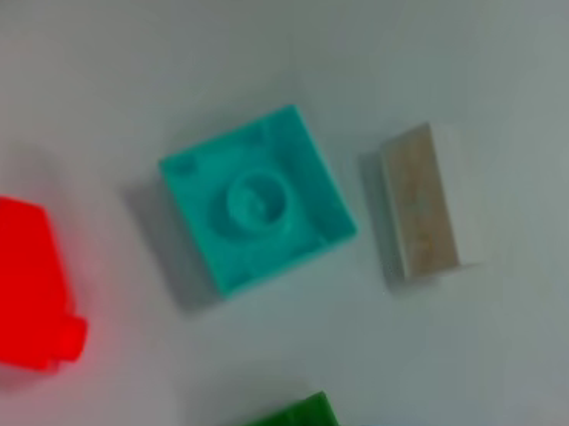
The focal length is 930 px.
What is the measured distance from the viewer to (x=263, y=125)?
200 mm

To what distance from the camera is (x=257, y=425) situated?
0.18m

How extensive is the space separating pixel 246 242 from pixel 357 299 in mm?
28

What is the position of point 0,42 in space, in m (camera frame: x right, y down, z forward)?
(-0.061, -0.037, 0.207)

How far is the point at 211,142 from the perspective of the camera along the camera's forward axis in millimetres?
197

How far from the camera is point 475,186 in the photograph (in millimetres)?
211

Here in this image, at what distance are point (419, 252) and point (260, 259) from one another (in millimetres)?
34

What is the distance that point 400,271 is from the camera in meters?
0.20

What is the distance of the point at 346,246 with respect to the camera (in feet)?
0.67

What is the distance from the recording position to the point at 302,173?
200 mm

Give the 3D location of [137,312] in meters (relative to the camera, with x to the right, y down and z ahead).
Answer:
(-0.031, 0.021, 0.199)

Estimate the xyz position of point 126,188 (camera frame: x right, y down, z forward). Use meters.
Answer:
(-0.034, -0.005, 0.204)

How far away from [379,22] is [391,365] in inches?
3.09

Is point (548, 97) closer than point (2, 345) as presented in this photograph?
No

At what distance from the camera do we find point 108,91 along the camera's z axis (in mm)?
207

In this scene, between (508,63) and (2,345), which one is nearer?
(2,345)

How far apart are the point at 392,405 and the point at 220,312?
0.04 metres

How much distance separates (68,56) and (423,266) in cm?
9.0

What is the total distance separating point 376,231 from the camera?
20.7 centimetres

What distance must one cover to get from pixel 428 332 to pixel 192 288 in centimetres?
5.2
